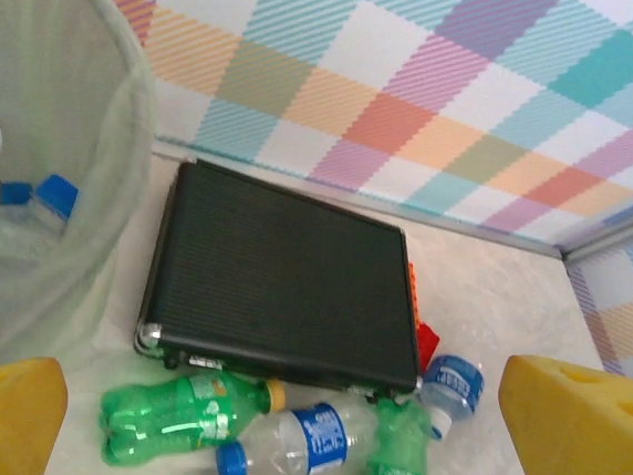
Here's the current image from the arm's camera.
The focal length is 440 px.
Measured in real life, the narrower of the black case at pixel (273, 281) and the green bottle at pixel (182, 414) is the green bottle.
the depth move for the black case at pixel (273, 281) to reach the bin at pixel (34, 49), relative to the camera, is closer
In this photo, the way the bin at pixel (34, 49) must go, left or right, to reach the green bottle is right.
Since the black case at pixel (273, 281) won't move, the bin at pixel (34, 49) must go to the right in the image to meet it.
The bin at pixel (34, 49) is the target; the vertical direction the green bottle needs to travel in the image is up.
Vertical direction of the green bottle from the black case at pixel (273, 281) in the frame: down
